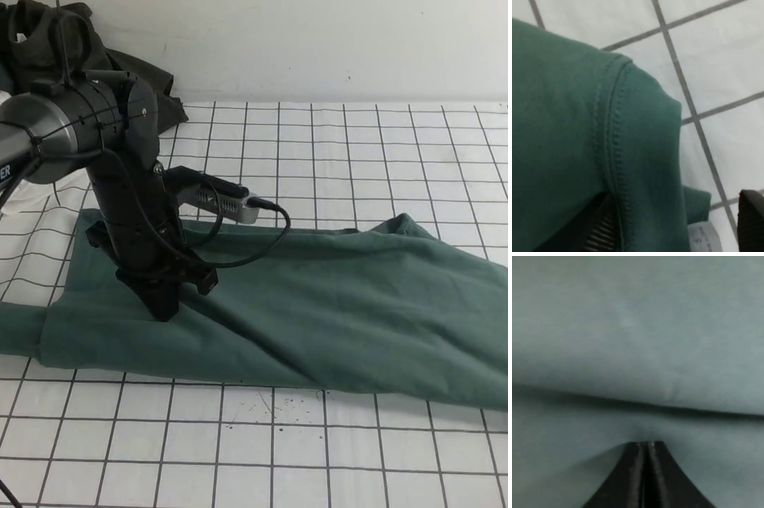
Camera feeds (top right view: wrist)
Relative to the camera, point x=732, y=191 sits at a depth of 5.9 in.
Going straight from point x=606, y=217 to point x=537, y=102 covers 2.0 in.
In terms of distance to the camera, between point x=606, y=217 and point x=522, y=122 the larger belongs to point x=522, y=122.
